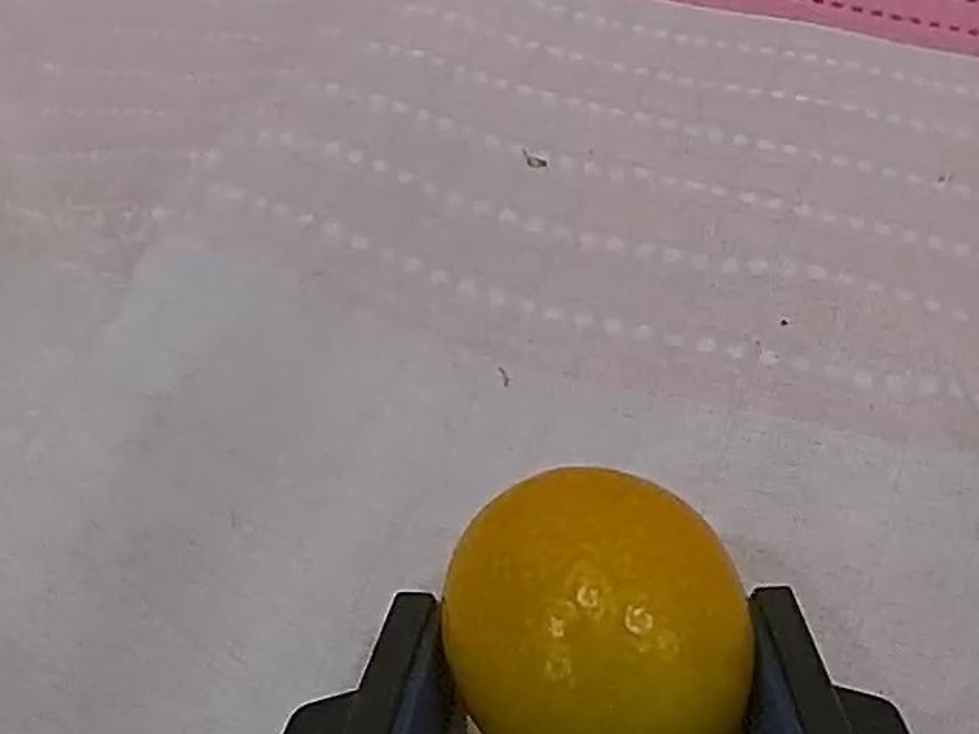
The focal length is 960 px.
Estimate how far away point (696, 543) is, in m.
0.103
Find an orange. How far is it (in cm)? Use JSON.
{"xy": [592, 654], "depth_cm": 9.2}
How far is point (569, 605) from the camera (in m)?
0.095
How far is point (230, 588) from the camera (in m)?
0.131
